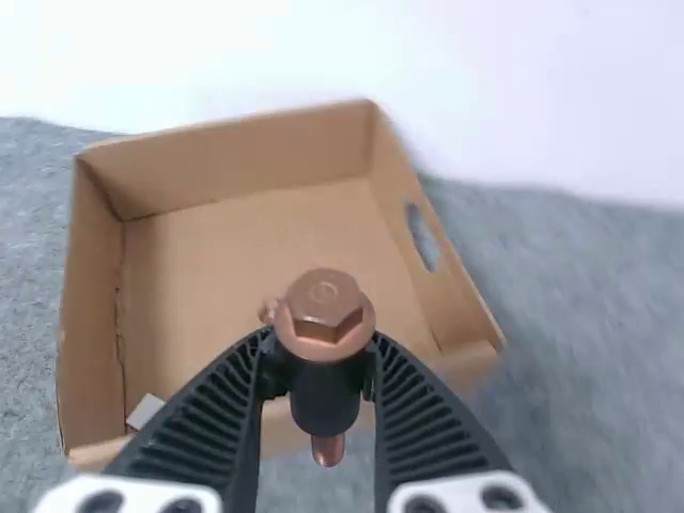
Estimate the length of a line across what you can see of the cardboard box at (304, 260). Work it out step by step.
Physical size ≈ 20.0 cm
Endpoints: (61, 312), (442, 231)
Size in pixels = √((442 − 61)² + (312 − 231)²) = 390 px
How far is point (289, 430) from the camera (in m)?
0.220
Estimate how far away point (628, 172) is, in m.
0.356
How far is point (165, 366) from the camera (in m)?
0.285
